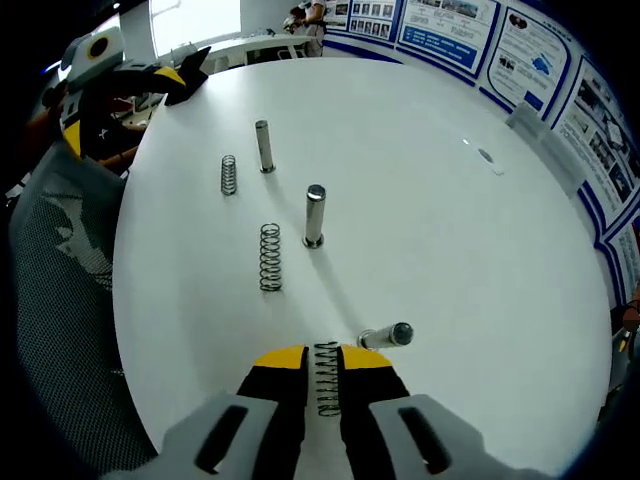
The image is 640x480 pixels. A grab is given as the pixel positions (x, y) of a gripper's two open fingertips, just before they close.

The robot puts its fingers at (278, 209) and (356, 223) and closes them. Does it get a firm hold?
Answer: Yes

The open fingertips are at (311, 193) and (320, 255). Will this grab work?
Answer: Yes

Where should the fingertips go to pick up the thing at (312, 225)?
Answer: [[301, 245], [329, 201]]

